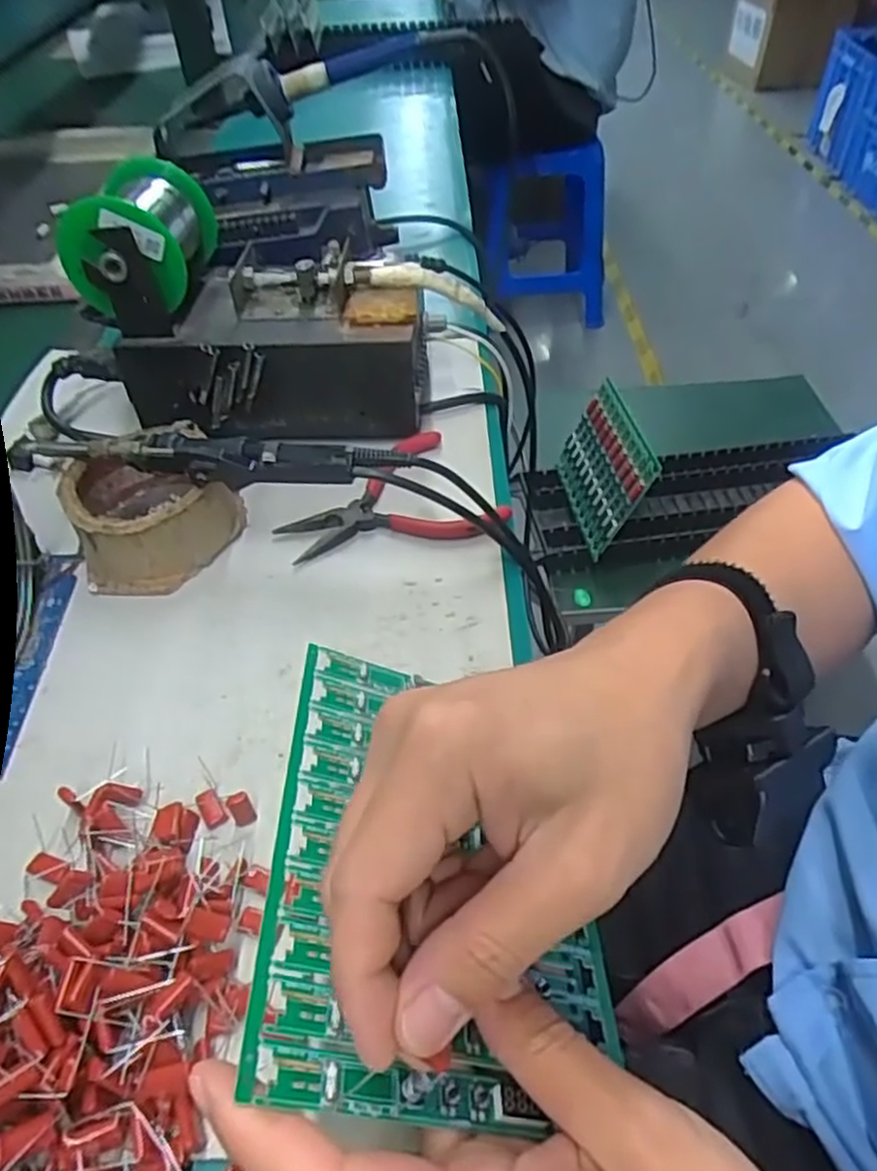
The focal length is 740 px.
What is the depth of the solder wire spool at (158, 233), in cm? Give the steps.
Edges: (54, 238), (217, 238)
Real size ~ 9.6 cm
Apparent size = 217 - 54 = 163 px
Distance = focal length * real size / apparent size = 740 * 9.6 / 163 = 43.6 cm
